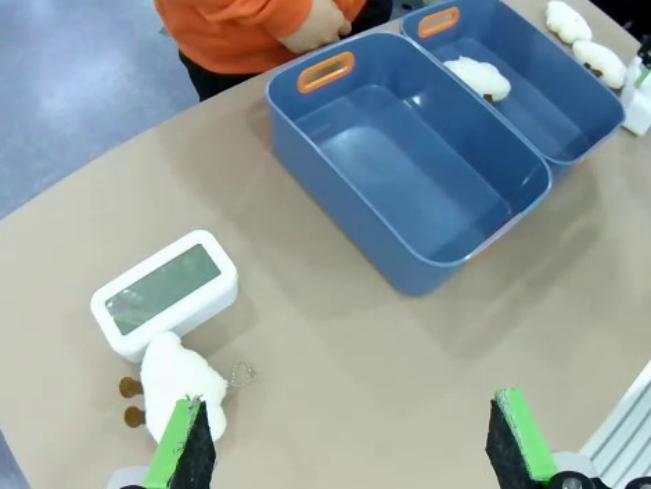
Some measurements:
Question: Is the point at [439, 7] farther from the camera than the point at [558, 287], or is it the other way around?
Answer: The point at [439, 7]

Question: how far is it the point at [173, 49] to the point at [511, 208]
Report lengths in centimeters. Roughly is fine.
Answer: 176 cm

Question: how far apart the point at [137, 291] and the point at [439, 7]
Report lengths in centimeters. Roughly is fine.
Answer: 52 cm

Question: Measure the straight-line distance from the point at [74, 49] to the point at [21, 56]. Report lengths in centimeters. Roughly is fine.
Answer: 27 cm

